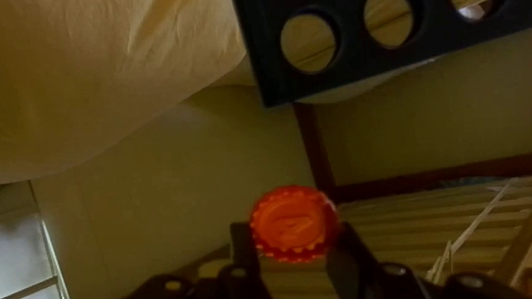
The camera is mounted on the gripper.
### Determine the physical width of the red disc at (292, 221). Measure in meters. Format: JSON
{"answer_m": 0.031}

